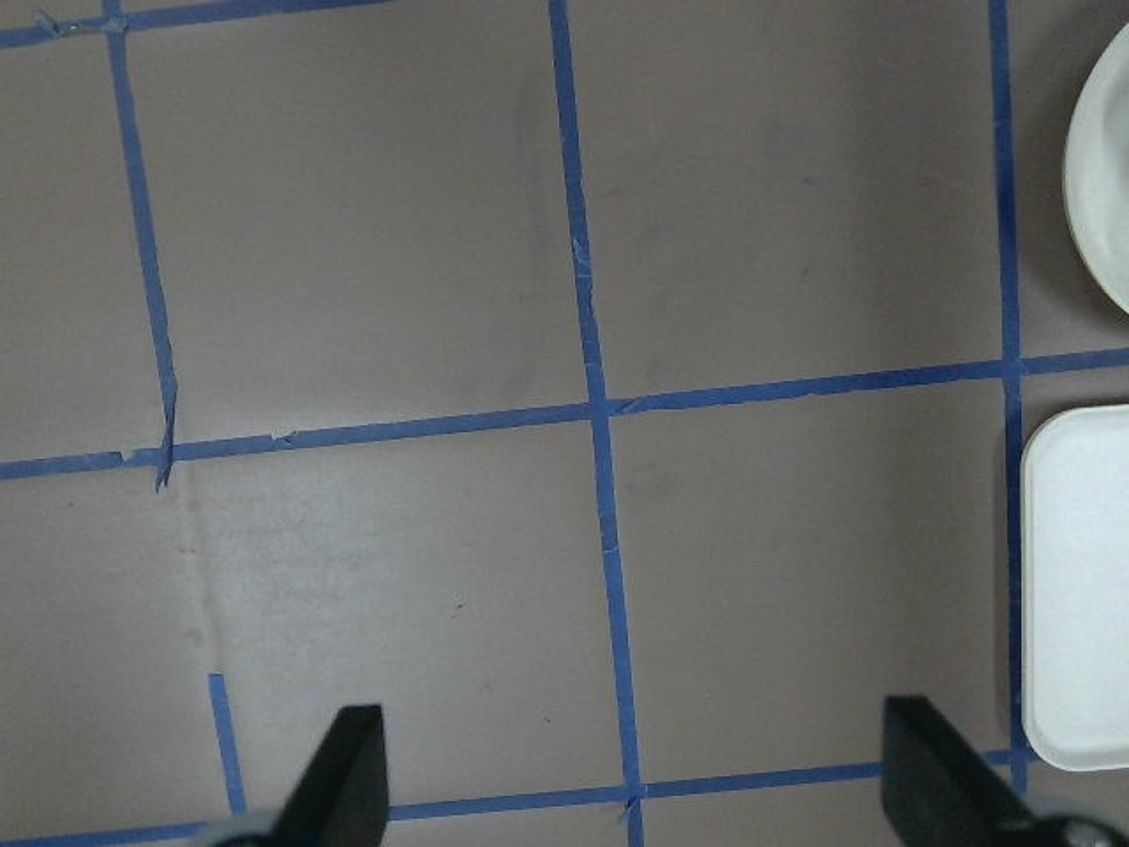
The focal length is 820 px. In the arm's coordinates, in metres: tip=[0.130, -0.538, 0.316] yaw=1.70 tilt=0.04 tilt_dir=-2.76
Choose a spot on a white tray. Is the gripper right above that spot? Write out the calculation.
White tray: at (1076, 459)
Going straight down, the gripper lands at: (595, 480)
Offset right in the image ≈ 0.281 m
Offset up in the image ≈ 0.006 m
Image right, in the arm's axes = (cos(yaw), sin(yaw)) = (cos(1.70), sin(1.70)) = (-0.129, 0.992)
Image up, in the arm's axes = (-sin(yaw), cos(yaw)) = (-0.992, -0.129)
Move = offset right · image right + offset up · image up = 0.281 · (-0.129, 0.992) + 0.006 · (-0.992, -0.129) = (-0.042, 0.278) m
Goal = tip + move = (0.130, -0.538) + (-0.042, 0.278) = (0.088, -0.260) m
Distance to move = √((-0.042)² + 0.278²) = 0.281 m
Lined up (within 0.02 m)? 0.281 ≥ 0.02, so no
